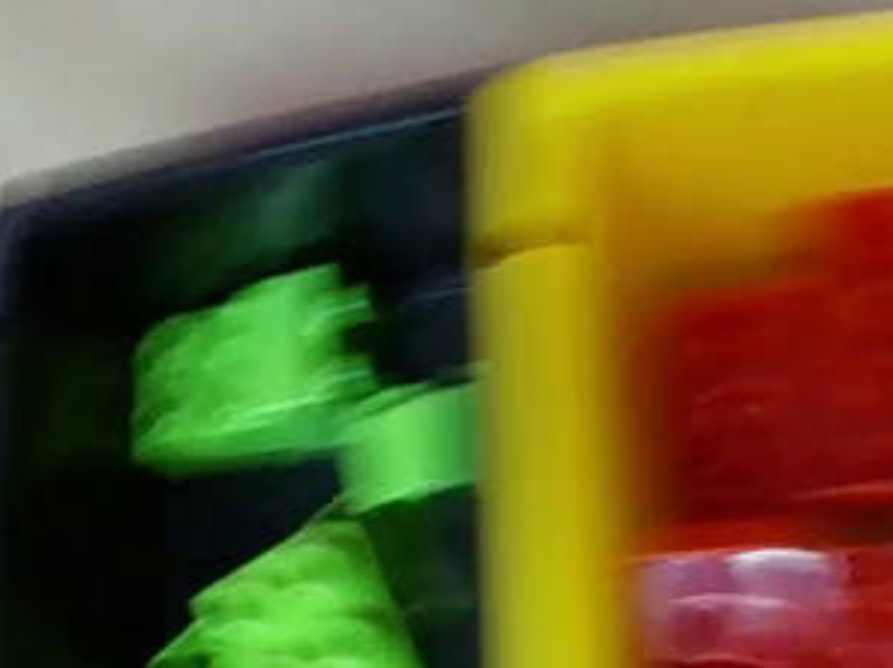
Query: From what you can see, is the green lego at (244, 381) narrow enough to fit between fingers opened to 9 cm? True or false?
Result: true
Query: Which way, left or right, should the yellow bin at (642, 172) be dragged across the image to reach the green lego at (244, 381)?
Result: left
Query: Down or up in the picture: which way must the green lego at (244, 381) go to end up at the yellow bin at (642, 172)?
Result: up
